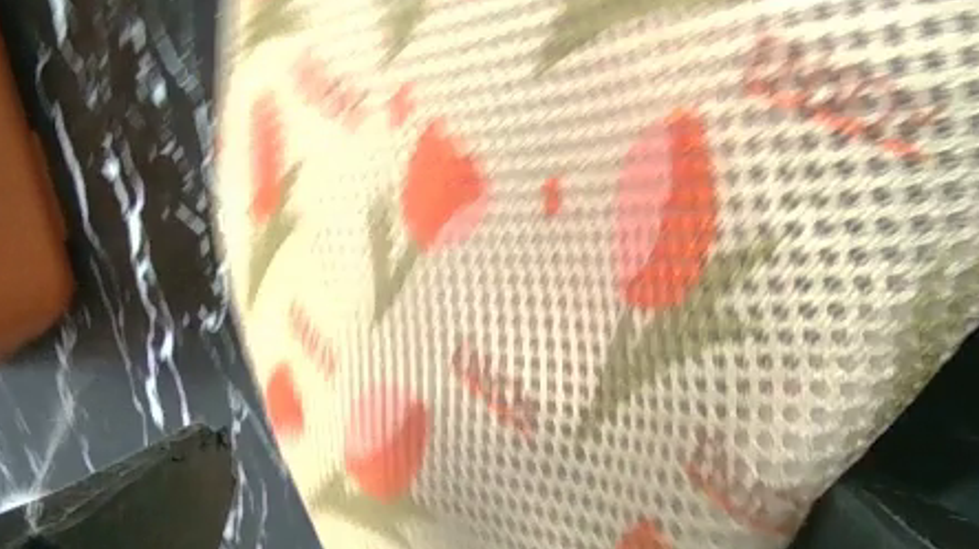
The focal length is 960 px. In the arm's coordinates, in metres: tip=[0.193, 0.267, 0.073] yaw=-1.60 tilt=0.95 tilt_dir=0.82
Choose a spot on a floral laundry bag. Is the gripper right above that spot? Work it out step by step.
Floral laundry bag: at (706, 73)
Going straight down, the gripper lands at: (517, 441)
Offset right in the image ≈ 0.029 m
Offset up in the image ≈ 0.057 m
Image right, in the arm's axes = (cos(yaw), sin(yaw)) = (cos(-1.60), sin(-1.60)) = (-0.029, -1.000)
Image up, in the arm's axes = (-sin(yaw), cos(yaw)) = (1.000, -0.029)
Move = offset right × image right + offset up × image up = 0.029 × (-0.029, -1.000) + 0.057 × (1.000, -0.029) = (0.056, -0.031) m
Target = tip + move = (0.193, 0.267) + (0.056, -0.031) = (0.249, 0.236) m
Distance to move = √(0.056² + (-0.031)²) = 0.064 m
Lined up (within 0.02 m)? 0.064 ≥ 0.02, so no
